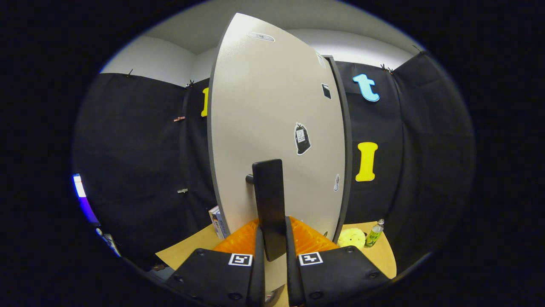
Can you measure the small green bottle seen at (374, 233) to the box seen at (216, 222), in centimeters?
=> 77.1 centimeters
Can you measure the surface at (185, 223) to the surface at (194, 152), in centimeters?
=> 68.4 centimeters
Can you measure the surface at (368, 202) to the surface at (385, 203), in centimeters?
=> 16.4 centimeters
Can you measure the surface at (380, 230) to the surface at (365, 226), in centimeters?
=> 26.7 centimeters
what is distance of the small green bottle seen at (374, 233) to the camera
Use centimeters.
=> 41.4 centimeters
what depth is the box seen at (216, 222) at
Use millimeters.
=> 600 millimeters
